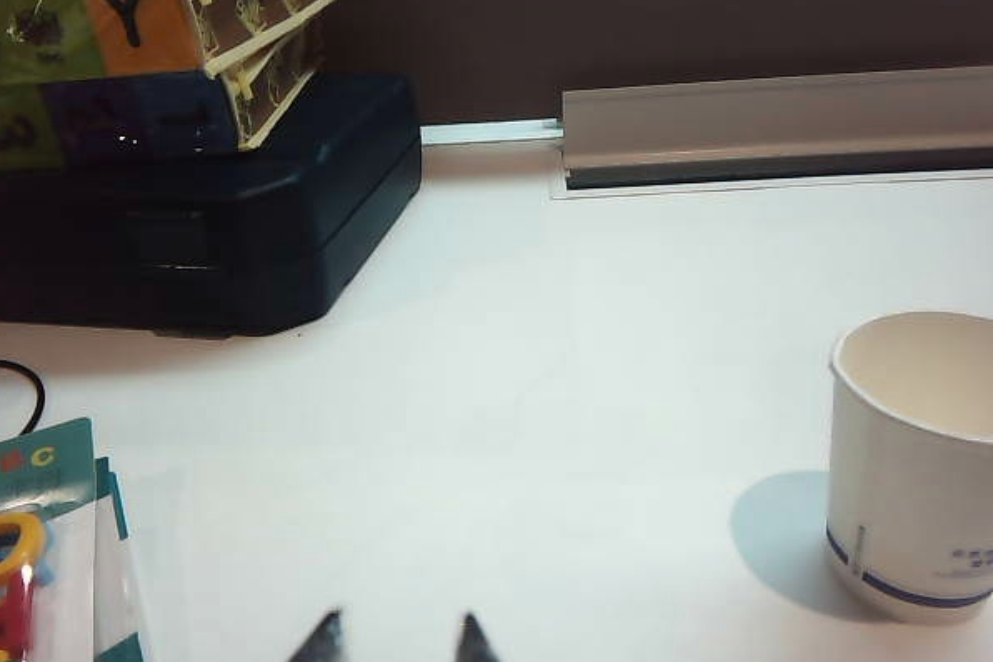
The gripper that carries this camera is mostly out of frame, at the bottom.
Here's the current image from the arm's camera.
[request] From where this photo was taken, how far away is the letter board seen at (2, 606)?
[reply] 23.7 cm
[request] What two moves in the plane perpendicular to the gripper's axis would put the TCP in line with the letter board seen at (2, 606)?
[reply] left by 13.9 cm / down by 10.8 cm
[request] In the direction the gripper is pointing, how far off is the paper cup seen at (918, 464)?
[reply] 10.8 cm
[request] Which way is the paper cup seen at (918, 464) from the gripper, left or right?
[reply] right
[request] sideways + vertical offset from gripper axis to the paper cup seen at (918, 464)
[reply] right by 13.4 cm / down by 5.6 cm
